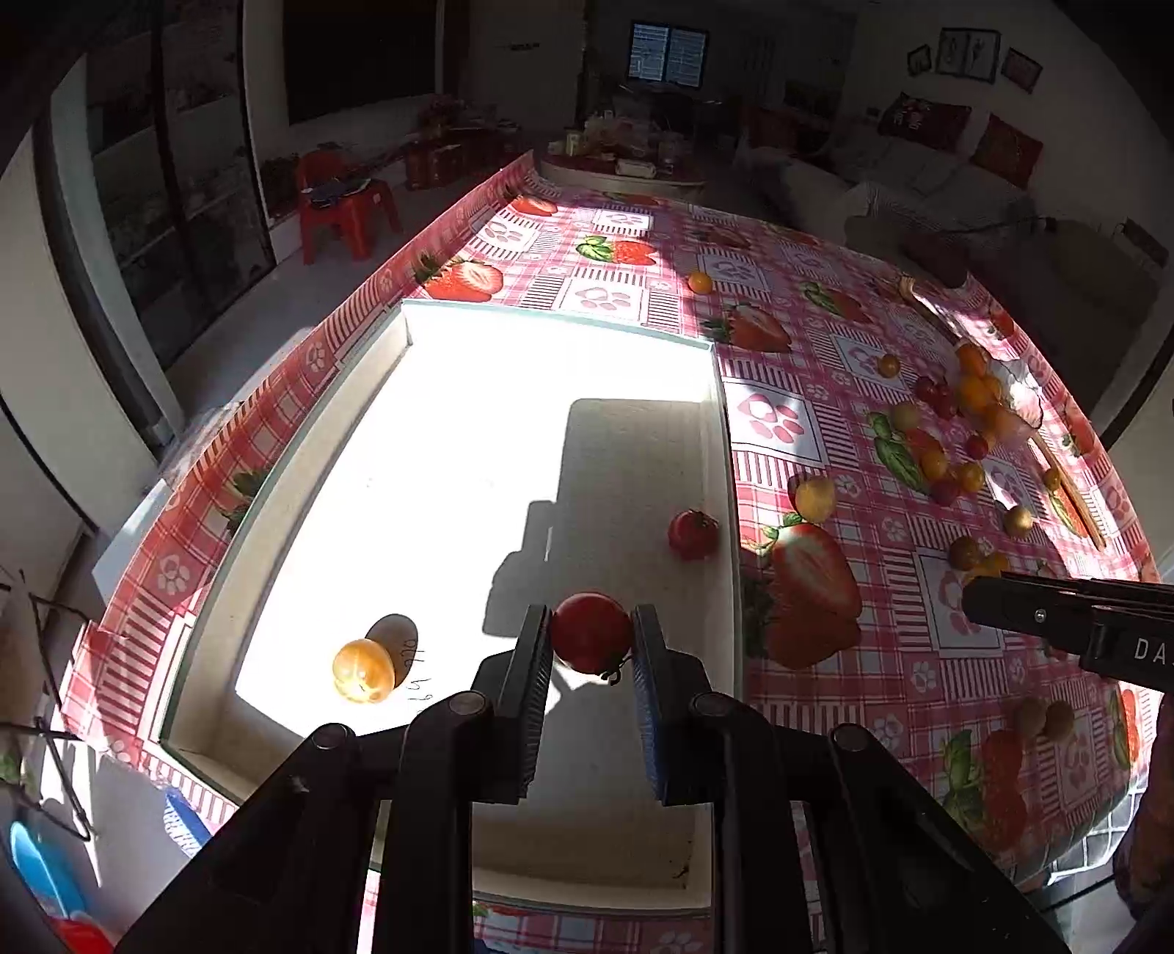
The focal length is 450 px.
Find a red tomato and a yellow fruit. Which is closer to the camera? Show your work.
Red tomato: at (589, 632), depth ≈ 11.1 cm
Yellow fruit: at (362, 670), depth ≈ 13.8 cm
Depths: 11.1 < 13.8
Answer: red tomato
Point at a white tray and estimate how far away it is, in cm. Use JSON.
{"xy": [382, 382], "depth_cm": 26.0}
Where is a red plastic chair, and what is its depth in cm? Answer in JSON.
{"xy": [345, 206], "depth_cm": 140.6}
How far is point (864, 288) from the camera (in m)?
0.476
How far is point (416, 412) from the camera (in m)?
0.247
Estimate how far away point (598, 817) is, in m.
0.136
